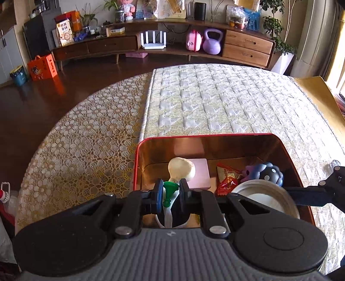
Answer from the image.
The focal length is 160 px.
### From where this photo was taken, how far away is the pink flat block @ (200,173) (cm)? A rough figure will do.
It's about 19 centimeters away.

### From where this photo was taken, how far away is the red snack packet @ (226,179) (cm)? A rough figure will do.
It's about 18 centimeters away.

### From where this photo was taken, how far away is the spot at pixel (129,66) (cm)? A rough figure will do.
It's about 149 centimeters away.

### From where this photo was taken, how far away is the small purple toy @ (249,172) (cm)? A rough figure will do.
It's about 17 centimeters away.

### From where this photo was taken, how far away is the red tin box @ (279,153) (cm)? A rough figure will do.
It's about 18 centimeters away.

### From where this photo was taken, how far away is the spot at pixel (226,132) (cm)? A rough figure will do.
It's about 27 centimeters away.

### Estimate the extra distance from the camera to the spot at pixel (119,86) compared with the spot at pixel (81,226). (in cm) A rough figure will do.
31 centimeters behind.

